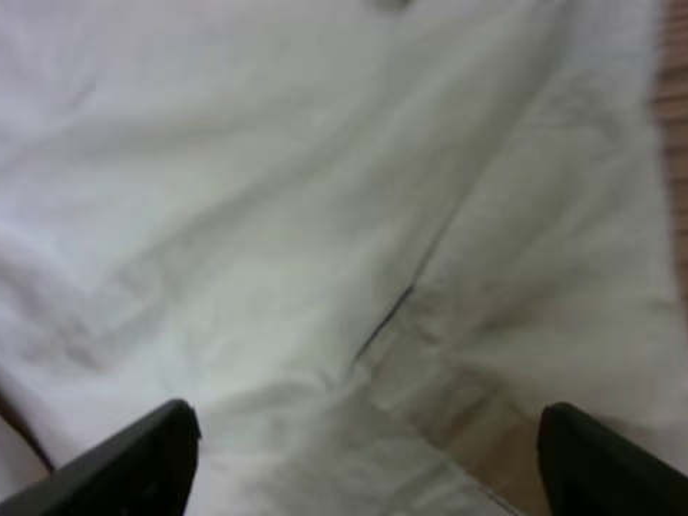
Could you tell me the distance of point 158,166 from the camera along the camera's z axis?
0.681ft

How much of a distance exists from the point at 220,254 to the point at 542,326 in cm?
13.5

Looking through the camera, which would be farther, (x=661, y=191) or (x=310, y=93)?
(x=310, y=93)

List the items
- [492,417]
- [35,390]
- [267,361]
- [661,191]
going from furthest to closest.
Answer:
[35,390], [267,361], [492,417], [661,191]

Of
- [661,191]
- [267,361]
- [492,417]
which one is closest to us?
[661,191]

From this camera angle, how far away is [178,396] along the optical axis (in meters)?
0.215

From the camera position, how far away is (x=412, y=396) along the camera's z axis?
0.187 meters

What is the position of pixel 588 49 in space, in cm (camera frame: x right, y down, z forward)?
(8.7, -7.4, 15.9)

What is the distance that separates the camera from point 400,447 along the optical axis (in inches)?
7.48

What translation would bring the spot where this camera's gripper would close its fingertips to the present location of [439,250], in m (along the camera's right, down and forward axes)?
(0.032, -0.038, 0.084)

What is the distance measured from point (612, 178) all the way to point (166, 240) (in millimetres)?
182

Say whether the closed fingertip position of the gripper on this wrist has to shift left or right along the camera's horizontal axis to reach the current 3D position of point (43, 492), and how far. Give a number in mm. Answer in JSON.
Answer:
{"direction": "left", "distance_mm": 42}

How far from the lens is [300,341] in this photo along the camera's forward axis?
0.197m

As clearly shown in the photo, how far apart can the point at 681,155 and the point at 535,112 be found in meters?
0.052

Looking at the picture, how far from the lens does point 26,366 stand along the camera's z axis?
0.775ft

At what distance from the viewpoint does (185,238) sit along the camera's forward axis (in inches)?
8.16

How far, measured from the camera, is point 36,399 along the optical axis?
23.6 centimetres

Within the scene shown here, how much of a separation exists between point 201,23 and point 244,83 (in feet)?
0.106

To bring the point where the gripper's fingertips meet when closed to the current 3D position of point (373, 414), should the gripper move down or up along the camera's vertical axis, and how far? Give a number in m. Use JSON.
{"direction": "down", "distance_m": 0.030}

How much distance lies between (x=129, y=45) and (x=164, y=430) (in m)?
0.186

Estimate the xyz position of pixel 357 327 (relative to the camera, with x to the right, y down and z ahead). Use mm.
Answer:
(6, 28, 190)

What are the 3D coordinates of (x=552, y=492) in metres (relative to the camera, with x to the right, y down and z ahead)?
(0.040, 0.045, 0.087)

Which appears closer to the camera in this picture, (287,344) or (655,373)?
(655,373)

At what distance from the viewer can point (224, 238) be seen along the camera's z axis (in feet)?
0.664

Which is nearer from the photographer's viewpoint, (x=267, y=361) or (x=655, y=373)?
(x=655, y=373)

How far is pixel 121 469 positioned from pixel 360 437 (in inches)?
5.47

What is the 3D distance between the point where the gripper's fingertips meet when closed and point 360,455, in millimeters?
111
